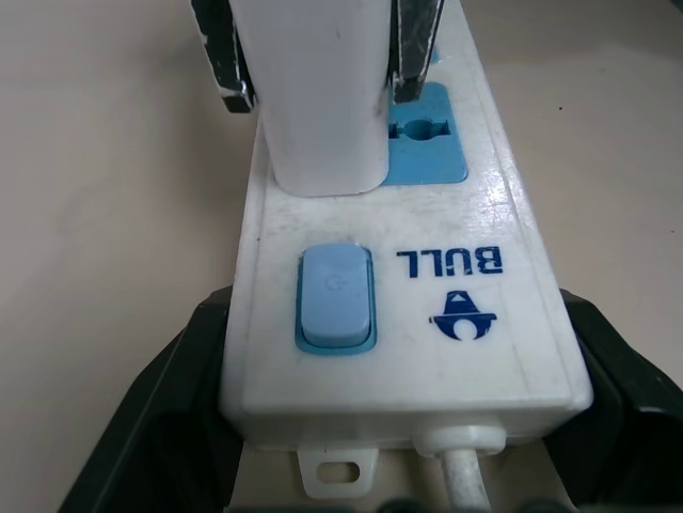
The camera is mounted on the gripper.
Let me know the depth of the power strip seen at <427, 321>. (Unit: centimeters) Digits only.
6.9
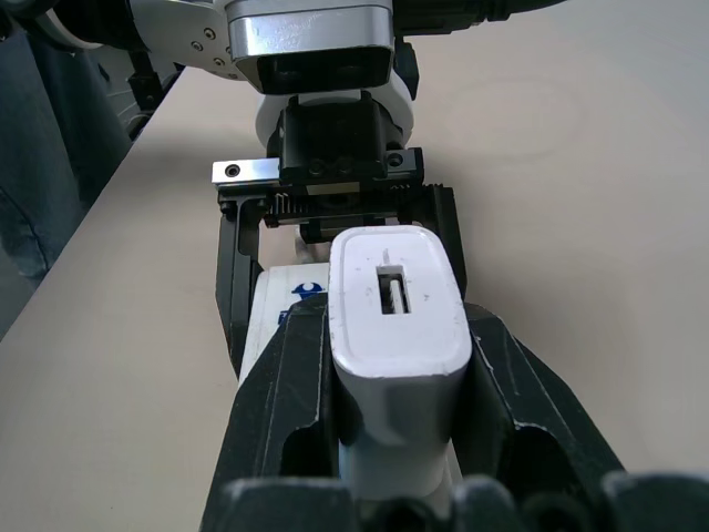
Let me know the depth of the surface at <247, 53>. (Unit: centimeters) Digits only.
10.0
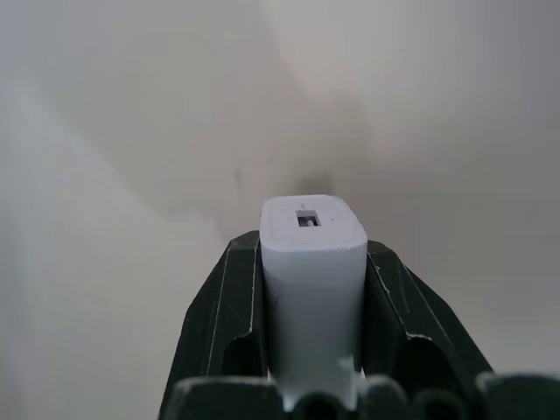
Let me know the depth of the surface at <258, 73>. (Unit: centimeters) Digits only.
10.7
